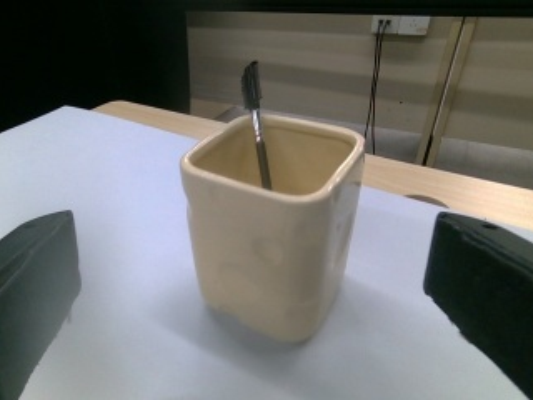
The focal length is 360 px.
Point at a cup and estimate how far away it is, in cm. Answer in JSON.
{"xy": [270, 235], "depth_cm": 16.8}
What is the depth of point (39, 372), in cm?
21.4
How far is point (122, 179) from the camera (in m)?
0.39
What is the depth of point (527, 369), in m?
0.06
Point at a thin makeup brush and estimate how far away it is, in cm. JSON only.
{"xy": [250, 77], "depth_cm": 22.5}
